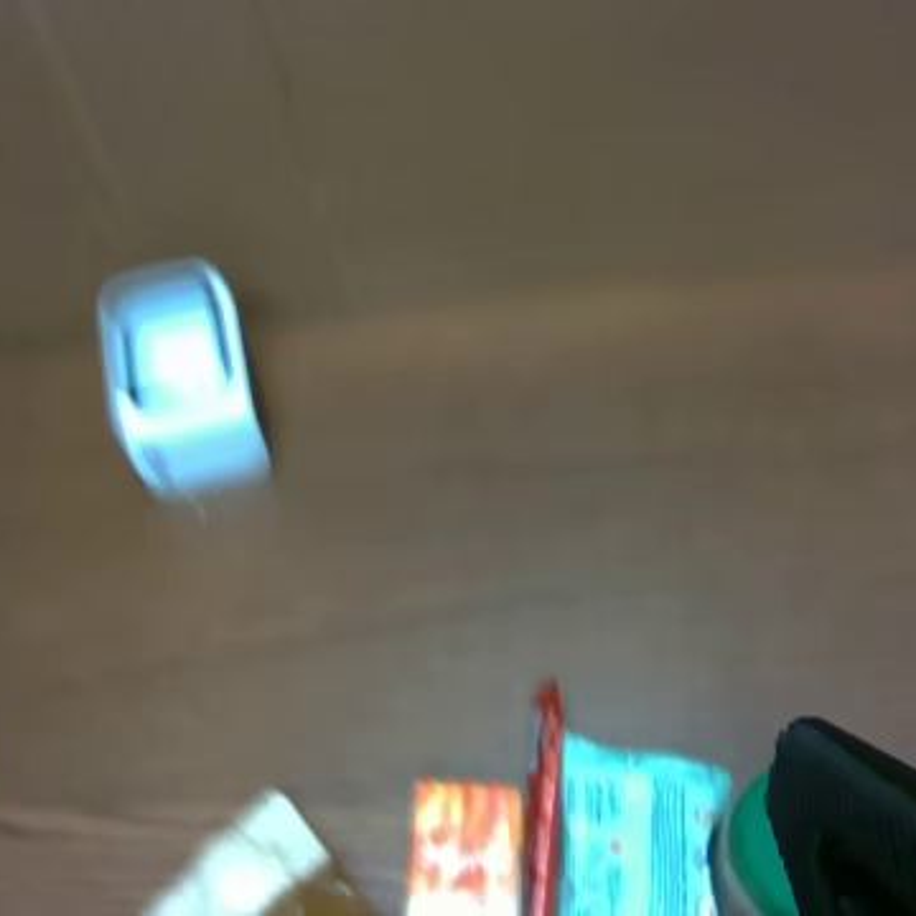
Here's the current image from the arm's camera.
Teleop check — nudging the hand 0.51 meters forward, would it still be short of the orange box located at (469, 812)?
nope
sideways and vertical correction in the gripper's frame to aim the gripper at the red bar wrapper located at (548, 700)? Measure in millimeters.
right: 83 millimeters and down: 214 millimeters
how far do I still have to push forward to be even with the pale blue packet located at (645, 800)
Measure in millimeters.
206 millimeters
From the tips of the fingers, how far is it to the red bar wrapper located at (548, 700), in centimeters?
34.3 centimeters
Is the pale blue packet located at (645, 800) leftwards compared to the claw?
nope
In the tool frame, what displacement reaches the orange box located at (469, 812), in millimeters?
right: 41 millimeters, down: 243 millimeters and forward: 211 millimeters
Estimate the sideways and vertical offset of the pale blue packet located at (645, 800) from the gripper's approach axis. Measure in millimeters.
right: 120 millimeters and down: 229 millimeters
